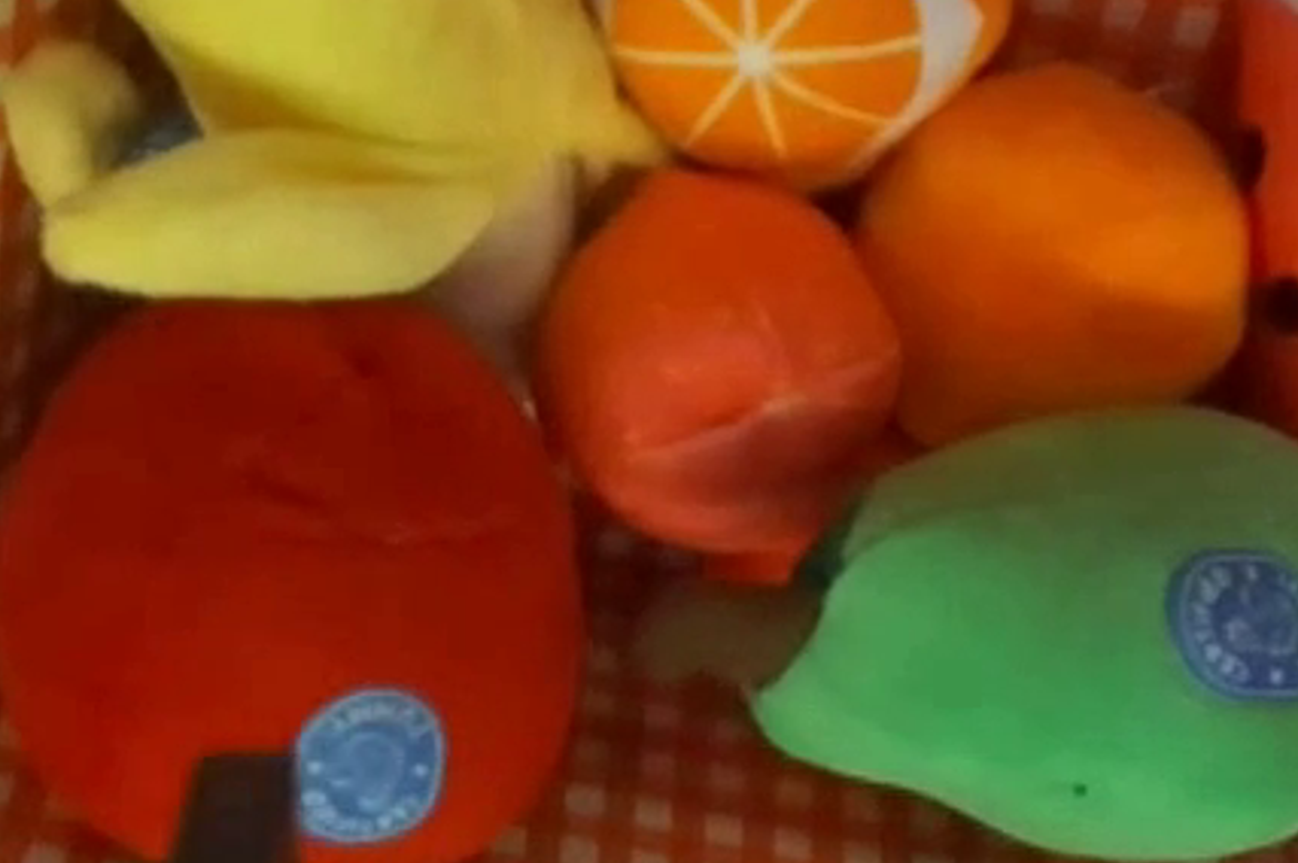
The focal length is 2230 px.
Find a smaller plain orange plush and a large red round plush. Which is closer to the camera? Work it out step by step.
Smaller plain orange plush: pixel (1047, 229), depth: about 29.7 cm
Large red round plush: pixel (278, 542), depth: about 26.7 cm
Depths: 26.7 < 29.7
Closer to the camera: large red round plush
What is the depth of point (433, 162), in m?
0.284
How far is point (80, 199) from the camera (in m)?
0.263
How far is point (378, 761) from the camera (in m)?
0.275
